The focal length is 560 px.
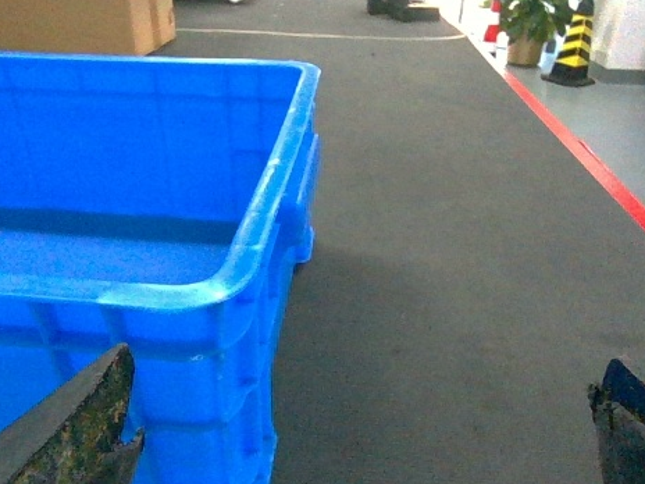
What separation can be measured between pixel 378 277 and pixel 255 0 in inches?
65.69

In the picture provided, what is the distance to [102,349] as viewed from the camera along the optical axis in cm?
21.3

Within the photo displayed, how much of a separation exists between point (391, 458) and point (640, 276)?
0.33 meters

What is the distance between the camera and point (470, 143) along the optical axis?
80.6 cm

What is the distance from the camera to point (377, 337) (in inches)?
16.95

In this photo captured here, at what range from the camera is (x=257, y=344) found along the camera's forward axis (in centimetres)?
26.1

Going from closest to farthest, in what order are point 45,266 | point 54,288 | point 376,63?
point 54,288 < point 45,266 < point 376,63

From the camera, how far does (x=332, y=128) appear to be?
84.5cm

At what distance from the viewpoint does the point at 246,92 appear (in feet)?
1.53

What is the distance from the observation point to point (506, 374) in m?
0.40

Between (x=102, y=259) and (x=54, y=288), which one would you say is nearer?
(x=54, y=288)

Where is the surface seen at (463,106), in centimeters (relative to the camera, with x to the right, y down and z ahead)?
(23.7, -22.9, 94.5)

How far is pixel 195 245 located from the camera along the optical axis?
511 millimetres

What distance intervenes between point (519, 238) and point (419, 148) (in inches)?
10.16

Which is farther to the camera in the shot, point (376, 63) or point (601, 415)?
point (376, 63)

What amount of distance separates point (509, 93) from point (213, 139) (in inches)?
27.38

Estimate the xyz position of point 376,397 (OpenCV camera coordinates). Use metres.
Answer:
(0.036, 0.104, 0.377)
